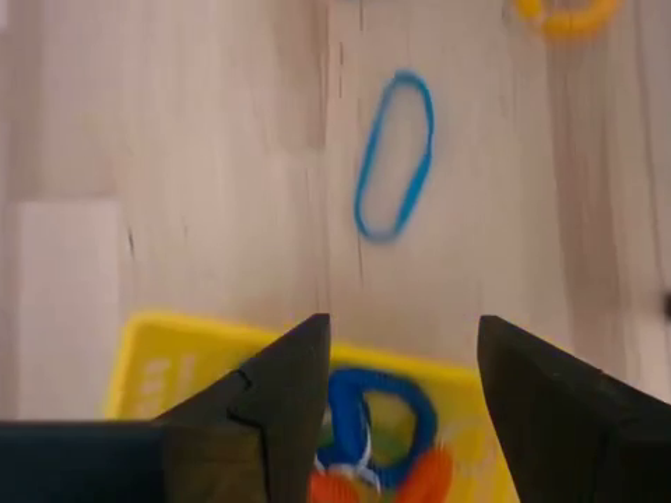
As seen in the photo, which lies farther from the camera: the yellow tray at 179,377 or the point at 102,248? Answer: The point at 102,248 is further.
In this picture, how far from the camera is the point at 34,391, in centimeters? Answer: It's roughly 20.1 cm from the lens.
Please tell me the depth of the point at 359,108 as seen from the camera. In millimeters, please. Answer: The camera is 212 mm from the point at 359,108.
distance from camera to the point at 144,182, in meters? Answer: That's 0.209 m.
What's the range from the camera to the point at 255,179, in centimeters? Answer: I'd estimate 20.9 cm.
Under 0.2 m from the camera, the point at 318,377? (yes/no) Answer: Yes
